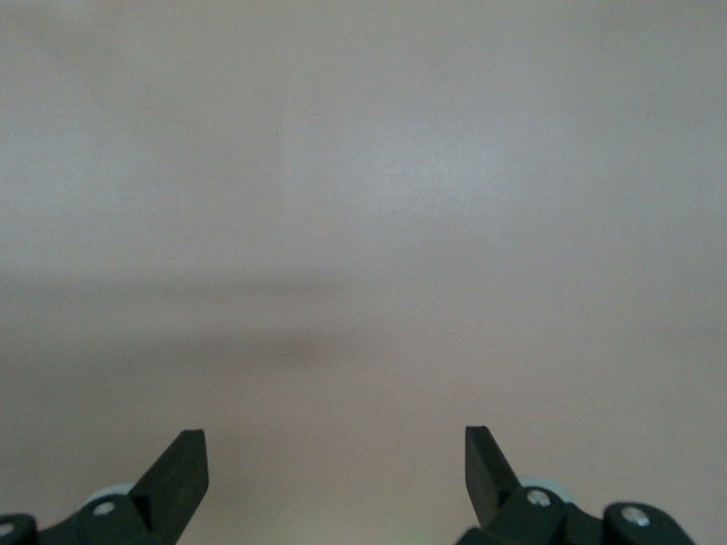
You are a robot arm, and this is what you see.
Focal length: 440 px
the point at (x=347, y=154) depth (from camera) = 0.611 m
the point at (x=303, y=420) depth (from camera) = 0.662 m
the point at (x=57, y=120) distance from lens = 0.600 m
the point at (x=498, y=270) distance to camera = 0.635 m
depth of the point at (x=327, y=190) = 0.617 m
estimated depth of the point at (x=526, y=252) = 0.632 m
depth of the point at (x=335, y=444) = 0.668 m
